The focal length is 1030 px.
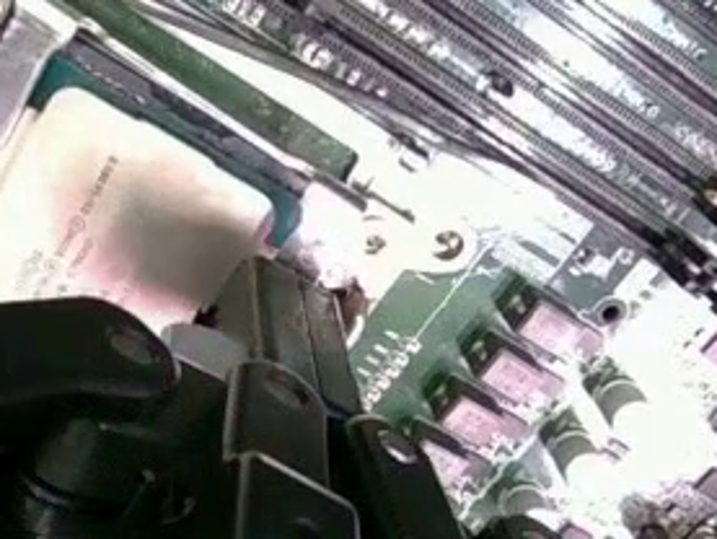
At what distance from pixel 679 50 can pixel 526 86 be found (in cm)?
2.3

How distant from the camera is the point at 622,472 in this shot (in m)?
0.20

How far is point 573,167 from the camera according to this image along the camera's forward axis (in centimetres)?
17.1

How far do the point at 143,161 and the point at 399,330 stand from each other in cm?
5.4

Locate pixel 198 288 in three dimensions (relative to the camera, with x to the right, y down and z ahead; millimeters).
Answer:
(-26, 3, 162)

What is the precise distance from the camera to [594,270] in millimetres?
180

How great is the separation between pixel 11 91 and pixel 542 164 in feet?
0.27

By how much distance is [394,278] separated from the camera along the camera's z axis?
0.17 m

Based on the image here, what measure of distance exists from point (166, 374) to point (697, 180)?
0.322 ft

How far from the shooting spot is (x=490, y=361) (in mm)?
177

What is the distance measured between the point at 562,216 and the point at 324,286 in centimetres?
4.0

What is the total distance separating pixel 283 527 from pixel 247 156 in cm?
7.9

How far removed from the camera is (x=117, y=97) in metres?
0.15

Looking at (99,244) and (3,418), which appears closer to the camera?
(3,418)

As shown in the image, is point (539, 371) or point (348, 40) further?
point (539, 371)

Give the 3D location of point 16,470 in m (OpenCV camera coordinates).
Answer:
(-0.037, 0.021, 0.105)

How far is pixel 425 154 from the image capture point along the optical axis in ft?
0.54

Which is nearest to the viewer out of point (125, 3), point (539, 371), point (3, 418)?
point (3, 418)

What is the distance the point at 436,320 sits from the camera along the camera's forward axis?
0.590 ft

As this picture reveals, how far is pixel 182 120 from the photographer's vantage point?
6.15 inches

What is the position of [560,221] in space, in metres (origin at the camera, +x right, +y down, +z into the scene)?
(0.032, -0.007, 0.175)

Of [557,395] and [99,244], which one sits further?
[557,395]

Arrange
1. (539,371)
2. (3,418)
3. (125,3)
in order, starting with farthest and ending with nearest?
(539,371), (125,3), (3,418)
